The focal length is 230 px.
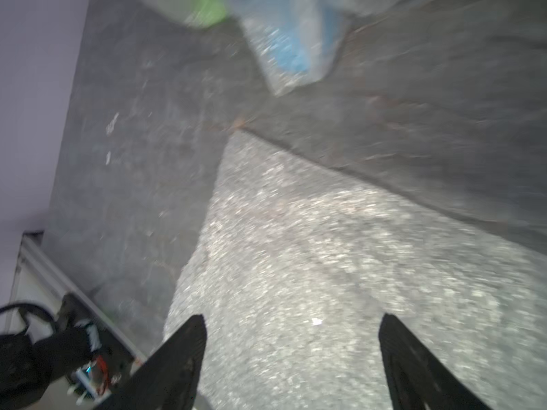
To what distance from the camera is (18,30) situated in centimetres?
42.3

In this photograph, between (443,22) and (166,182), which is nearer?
(443,22)

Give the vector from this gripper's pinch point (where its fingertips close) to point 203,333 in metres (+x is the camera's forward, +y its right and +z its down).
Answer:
(0.004, -0.037, 0.002)

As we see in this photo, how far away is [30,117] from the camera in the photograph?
0.470 metres

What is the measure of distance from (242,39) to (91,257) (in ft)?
1.379

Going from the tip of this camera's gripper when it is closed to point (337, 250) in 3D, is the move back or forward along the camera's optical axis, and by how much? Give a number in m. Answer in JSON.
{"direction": "forward", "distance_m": 0.135}

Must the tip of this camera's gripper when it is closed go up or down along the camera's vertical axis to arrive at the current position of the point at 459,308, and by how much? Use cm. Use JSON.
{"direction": "down", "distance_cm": 3.3}

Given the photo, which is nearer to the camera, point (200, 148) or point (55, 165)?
point (200, 148)

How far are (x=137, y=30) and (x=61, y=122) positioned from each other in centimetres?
26.7

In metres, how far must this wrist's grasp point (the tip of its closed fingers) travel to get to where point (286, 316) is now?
0.174

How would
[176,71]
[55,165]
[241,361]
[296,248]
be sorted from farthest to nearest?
[55,165]
[176,71]
[241,361]
[296,248]

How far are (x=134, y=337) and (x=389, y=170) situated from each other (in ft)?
1.383

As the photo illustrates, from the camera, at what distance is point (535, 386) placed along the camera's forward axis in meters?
0.161

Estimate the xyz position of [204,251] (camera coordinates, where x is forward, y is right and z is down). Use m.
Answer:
(0.313, -0.089, 0.057)

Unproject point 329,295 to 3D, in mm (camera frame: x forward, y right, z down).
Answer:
(235, 58, 86)

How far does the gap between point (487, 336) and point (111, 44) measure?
0.629m

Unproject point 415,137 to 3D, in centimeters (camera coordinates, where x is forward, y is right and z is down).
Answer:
(20.0, 13.0, -5.7)

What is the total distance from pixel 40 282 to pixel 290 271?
56.3cm

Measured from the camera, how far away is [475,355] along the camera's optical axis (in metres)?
0.178

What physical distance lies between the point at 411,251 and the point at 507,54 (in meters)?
0.169

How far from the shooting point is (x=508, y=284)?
0.553 feet

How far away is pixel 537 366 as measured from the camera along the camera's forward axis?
161 millimetres

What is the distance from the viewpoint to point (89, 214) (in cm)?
43.7

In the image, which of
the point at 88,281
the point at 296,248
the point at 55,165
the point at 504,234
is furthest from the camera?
the point at 55,165

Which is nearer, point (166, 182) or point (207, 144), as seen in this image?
point (207, 144)

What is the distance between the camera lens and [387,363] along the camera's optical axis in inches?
3.45

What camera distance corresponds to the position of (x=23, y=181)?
498mm
